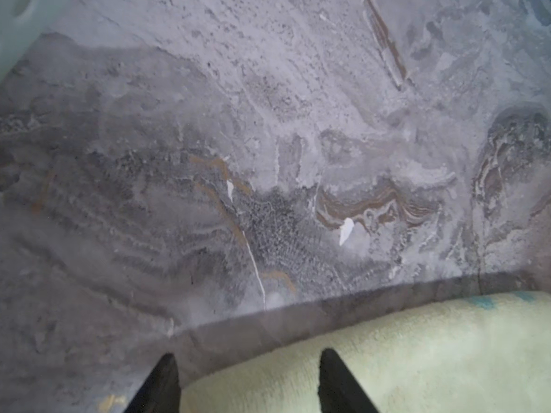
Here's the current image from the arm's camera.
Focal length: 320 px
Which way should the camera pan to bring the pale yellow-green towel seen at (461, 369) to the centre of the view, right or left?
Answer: right
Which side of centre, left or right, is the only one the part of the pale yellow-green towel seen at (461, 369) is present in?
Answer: right
